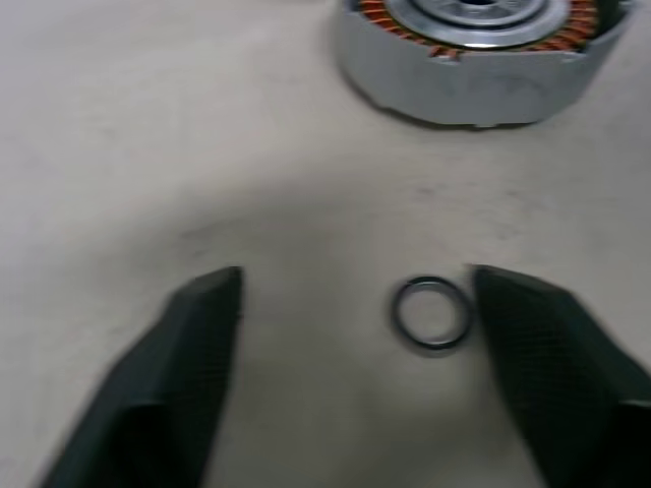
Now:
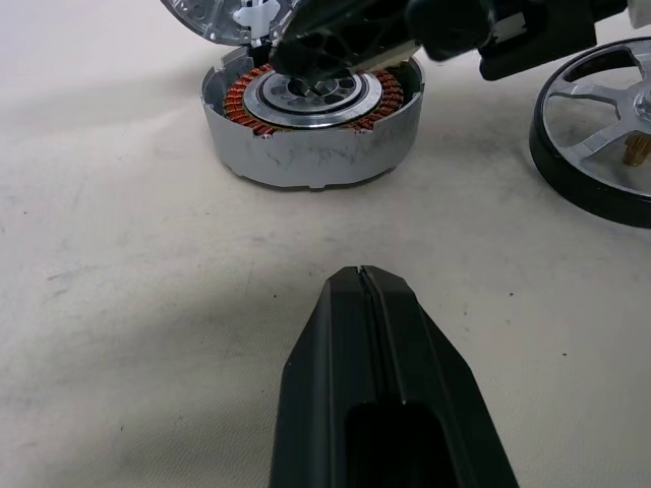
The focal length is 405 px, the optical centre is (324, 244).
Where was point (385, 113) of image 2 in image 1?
[580, 34]
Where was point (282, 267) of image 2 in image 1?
[466, 228]
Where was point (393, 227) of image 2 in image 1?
[586, 180]
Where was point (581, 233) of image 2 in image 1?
out of view
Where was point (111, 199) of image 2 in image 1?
[228, 134]
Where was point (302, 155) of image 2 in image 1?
[485, 85]
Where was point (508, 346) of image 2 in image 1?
out of view
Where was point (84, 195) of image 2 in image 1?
[194, 128]
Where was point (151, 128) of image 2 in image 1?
[250, 42]
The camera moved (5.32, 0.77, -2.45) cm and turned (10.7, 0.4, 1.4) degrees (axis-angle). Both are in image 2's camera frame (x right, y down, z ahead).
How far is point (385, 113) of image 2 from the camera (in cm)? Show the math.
Same point in image 1: (580, 34)
Lens distortion: small
With the camera's turn undone = (580, 34) rotated by (-10.7, -0.4, -1.4) degrees = (553, 118)
Shift in x = 553 − 385 = 168 px
Pixels from centre = 553 − 324 = 229 px
Depth = (focal length × move right − pixels from centre × move ahead) / shift = (405 × 5.32 − 229 × (-2.45)) / 168 = (2154.6 − (-561.05)) / 168 = 2715.65 / 168 = 16.2 cm
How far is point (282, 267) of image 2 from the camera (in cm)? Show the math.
Same point in image 1: (466, 228)
Lens distortion: small
With the camera's turn undone = (466, 228) rotated by (-10.7, -0.4, -1.4) degrees = (465, 301)
Shift in x = 465 − 282 = 183 px
Pixels from centre = 465 − 324 = 141 px
Depth = (focal length × move right − pixels from centre × move ahead) / shift = (405 × 5.32 − 141 × (-2.45)) / 183 = (2154.6 − (-345.45)) / 183 = 2500.05 / 183 = 13.7 cm
